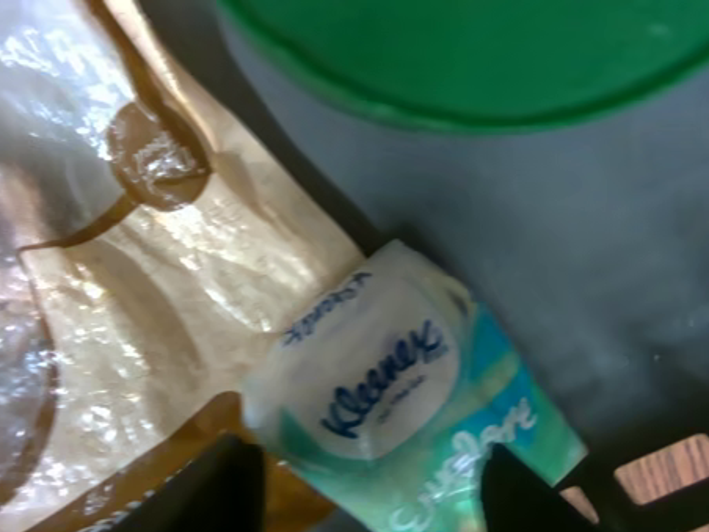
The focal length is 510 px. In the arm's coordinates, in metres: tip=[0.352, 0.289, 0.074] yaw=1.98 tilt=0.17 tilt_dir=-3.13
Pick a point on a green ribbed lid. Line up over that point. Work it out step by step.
Green ribbed lid: at (466, 65)
Where the gripper would land: (361, 436)
Offset right in the image ≈ 0.027 m
Offset up in the image ≈ 0.075 m
Image right, in the arm's axes = (cos(yaw), sin(yaw)) = (cos(1.98), sin(1.98)) = (-0.398, 0.917)
Image up, in the arm's axes = (-sin(yaw), cos(yaw)) = (-0.917, -0.398)
Move = offset right × image right + offset up × image up = 0.027 × (-0.398, 0.917) + 0.075 × (-0.917, -0.398) = (-0.080, -0.005) m
New position = tip + move = (0.352, 0.289) + (-0.080, -0.005) = (0.272, 0.284) m
Length of the move = √((-0.080)² + (-0.005)²) = 0.080 m
Already lined up (within 0.02 m)? 0.080 ≥ 0.02, so no
